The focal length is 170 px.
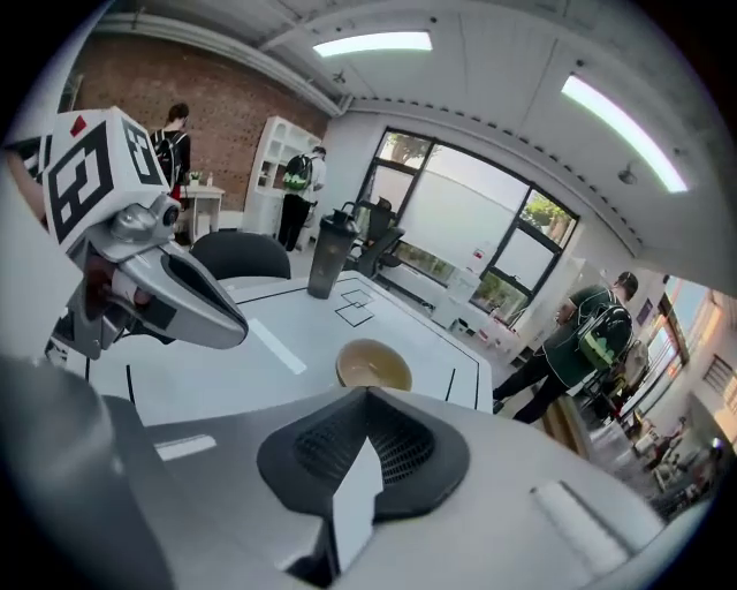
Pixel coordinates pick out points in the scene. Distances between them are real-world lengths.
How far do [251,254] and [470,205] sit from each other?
2891 mm

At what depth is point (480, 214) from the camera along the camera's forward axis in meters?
2.217

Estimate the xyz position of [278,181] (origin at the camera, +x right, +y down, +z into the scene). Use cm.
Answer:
(-150.3, -196.7, 238.1)

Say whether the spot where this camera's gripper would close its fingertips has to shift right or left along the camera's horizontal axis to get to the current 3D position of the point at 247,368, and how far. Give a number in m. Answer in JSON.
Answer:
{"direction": "left", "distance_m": 0.174}

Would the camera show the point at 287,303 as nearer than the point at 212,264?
Yes

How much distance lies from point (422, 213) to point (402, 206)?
0.358 meters

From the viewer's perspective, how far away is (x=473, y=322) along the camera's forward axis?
233.1 cm

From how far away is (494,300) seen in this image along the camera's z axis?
2514 mm

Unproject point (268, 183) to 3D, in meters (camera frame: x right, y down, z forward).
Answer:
(-1.600, -1.862, 2.272)

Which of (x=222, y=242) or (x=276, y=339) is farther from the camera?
(x=222, y=242)

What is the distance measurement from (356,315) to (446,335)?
1.016ft

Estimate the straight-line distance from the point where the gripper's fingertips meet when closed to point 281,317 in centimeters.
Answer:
28.7

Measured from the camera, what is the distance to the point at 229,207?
7.014 feet

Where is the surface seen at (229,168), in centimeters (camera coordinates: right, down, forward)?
(-202.4, -191.0, 177.3)

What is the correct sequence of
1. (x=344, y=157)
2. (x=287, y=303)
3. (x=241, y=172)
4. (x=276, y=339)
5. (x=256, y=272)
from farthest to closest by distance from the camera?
(x=344, y=157), (x=241, y=172), (x=256, y=272), (x=287, y=303), (x=276, y=339)

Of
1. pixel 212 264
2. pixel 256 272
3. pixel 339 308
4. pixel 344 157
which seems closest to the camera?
pixel 339 308

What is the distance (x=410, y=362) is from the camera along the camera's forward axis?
373 mm

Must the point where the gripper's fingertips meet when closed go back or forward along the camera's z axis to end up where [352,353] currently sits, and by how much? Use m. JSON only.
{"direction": "forward", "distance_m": 0.172}

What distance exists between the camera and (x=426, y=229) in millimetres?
2673

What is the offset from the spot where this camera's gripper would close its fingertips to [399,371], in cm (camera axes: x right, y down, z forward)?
(6.1, 7.5, 18.6)

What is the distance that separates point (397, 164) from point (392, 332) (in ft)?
10.590

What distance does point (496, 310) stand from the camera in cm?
246.5

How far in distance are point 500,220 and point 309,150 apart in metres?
3.414

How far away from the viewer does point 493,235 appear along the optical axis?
2.212 metres

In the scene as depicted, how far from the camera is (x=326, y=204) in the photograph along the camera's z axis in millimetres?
3141

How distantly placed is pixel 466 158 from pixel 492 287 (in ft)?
6.888

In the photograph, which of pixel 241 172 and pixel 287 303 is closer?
pixel 287 303
